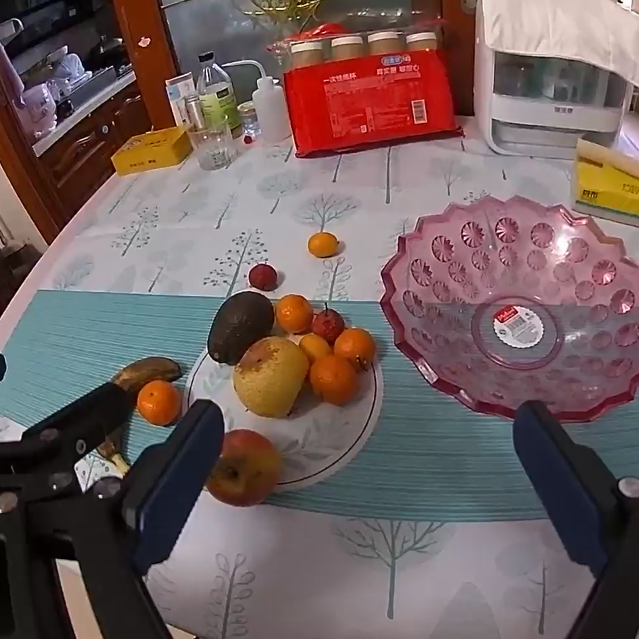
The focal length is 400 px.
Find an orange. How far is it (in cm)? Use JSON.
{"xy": [332, 375], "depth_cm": 33.4}
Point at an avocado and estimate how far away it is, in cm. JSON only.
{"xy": [244, 318], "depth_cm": 37.6}
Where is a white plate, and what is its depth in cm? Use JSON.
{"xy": [318, 440], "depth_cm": 33.5}
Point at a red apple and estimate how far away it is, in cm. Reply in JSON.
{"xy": [248, 466], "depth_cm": 27.1}
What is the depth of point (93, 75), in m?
1.345
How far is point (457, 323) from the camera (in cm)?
39.7
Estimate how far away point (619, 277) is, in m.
0.362
